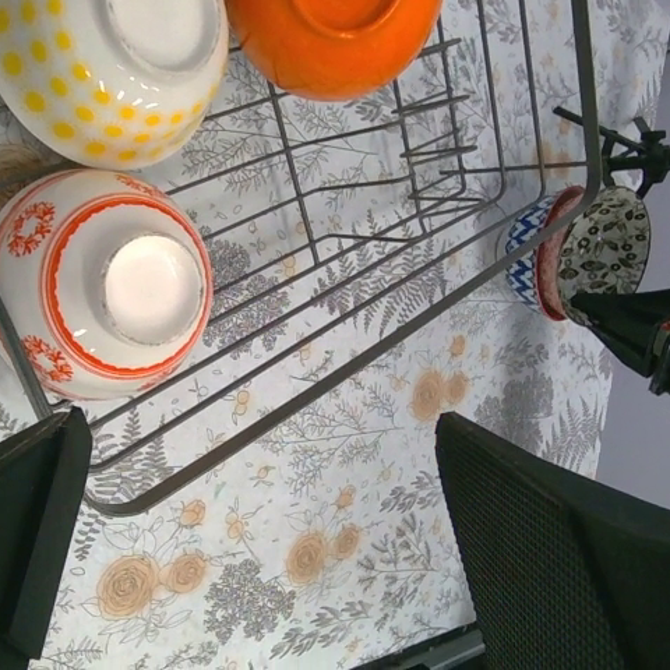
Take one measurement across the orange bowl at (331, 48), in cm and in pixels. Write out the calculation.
Actual span ~ 9.3 cm
Opposite edges: (243, 50), (419, 50)
Span in pixels = 419 - 243 = 176 px
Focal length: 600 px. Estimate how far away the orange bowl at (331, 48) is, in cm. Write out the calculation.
Depth = focal length * actual span / span in pixels = 600 * 9.3 / 176 = 31.7 cm
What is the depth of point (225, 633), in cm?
41.3
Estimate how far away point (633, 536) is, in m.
0.070
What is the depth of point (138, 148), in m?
0.282
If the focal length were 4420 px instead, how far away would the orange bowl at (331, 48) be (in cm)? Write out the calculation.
Depth = focal length * actual span / span in pixels = 4420 * 9.3 / 176 = 233.6 cm
